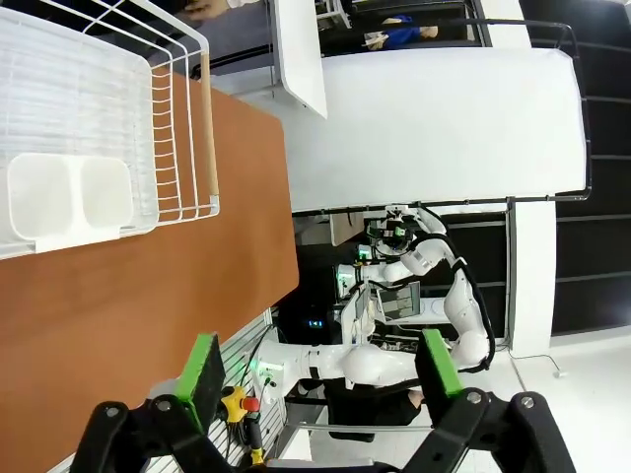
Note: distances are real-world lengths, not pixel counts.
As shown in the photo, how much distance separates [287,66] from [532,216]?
3627mm

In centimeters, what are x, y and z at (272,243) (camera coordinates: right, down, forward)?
(-12.4, 0.5, 105.9)

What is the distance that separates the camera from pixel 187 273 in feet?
2.167

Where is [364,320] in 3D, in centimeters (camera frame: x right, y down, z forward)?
(37.0, 58.1, 259.0)

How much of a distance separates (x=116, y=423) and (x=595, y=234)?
4.757 m

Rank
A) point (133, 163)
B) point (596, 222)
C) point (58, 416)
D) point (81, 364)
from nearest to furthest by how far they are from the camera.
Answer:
point (58, 416)
point (81, 364)
point (133, 163)
point (596, 222)

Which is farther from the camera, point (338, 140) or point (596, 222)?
point (596, 222)

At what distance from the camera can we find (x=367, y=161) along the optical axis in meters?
1.715

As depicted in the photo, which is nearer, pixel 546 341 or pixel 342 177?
pixel 342 177

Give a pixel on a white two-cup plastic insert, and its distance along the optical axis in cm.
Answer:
(70, 203), 27.6 cm

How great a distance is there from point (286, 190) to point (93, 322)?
0.850 metres

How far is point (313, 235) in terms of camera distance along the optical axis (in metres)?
2.390

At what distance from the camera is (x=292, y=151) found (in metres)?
1.804

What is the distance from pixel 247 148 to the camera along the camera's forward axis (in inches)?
36.86

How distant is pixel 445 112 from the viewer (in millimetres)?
1572

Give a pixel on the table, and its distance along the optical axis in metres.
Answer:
[128,315], 0.498 metres

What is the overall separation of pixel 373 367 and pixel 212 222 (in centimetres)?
57.0

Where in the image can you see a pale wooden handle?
(207, 128)

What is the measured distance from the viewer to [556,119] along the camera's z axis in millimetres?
1417

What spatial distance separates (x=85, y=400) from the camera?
38.8cm
